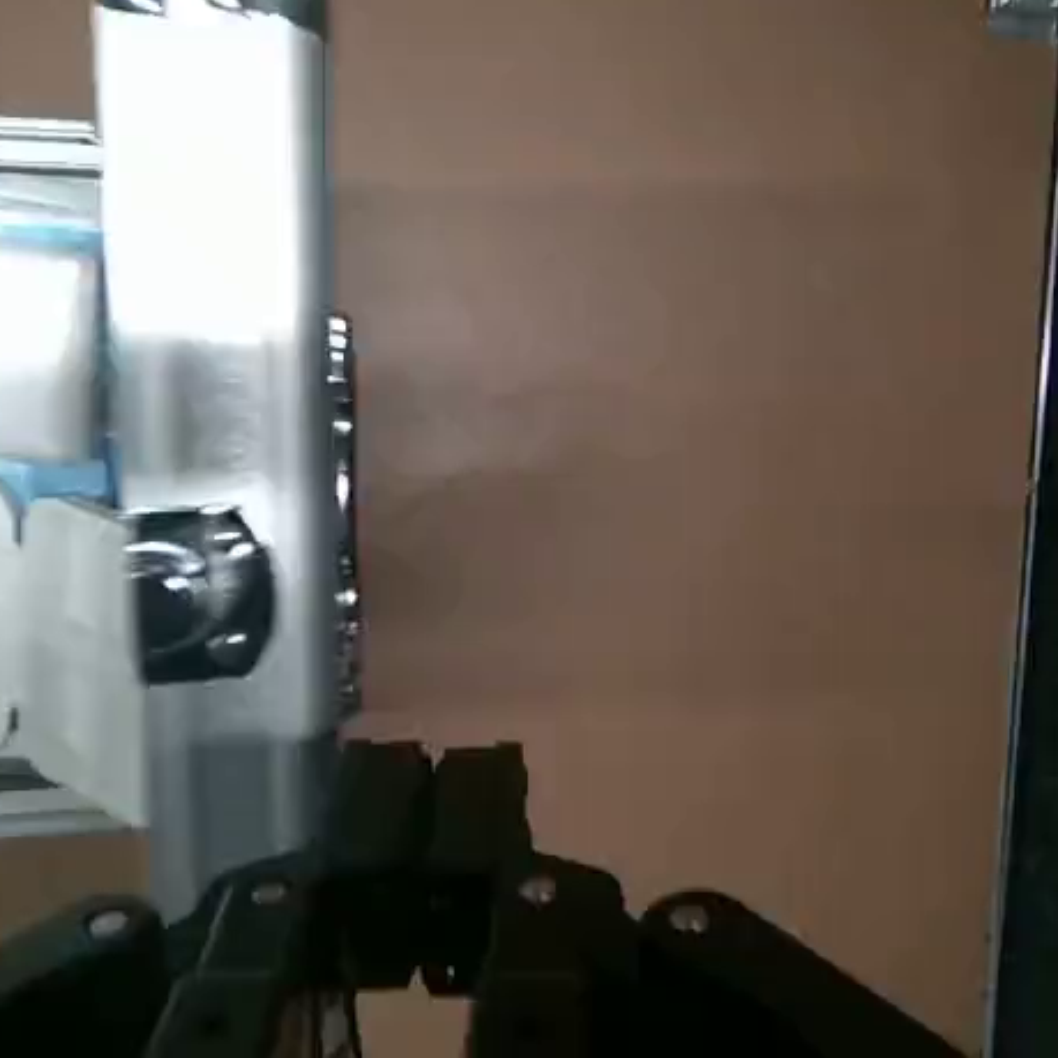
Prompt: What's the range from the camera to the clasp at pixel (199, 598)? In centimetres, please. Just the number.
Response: 16.3

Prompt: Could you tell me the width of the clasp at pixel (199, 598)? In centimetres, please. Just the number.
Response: 2.5

